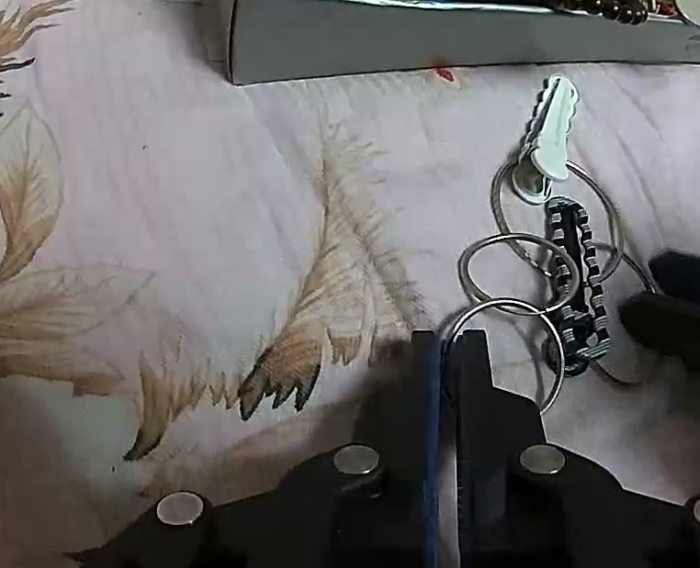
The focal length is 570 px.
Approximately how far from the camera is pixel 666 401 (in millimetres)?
133

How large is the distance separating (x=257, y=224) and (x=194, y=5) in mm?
73

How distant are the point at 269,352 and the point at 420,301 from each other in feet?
0.120

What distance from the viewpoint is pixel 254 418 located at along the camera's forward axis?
4.25 inches

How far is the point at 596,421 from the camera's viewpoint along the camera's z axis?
4.96 inches

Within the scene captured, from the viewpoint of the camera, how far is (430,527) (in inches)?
2.92

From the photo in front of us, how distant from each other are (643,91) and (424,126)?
102 mm

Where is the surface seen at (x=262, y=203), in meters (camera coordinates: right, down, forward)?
(-0.020, -0.018, 0.128)

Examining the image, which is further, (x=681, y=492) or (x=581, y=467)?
(x=681, y=492)

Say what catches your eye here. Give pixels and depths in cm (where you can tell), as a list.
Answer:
- grey tray [483,35]: 14.6 cm
- metal ring [499,333]
- white hair clip [552,134]: 16.0 cm
- bed [5,172]: 11.2 cm

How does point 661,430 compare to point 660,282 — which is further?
point 660,282

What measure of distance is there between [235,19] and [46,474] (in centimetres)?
10.7

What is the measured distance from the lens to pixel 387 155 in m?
0.143

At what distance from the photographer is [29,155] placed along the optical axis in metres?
0.115

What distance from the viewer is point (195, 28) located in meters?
0.143

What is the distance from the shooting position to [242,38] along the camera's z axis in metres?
0.126

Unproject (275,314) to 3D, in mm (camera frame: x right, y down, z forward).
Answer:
(-16, 6, 118)
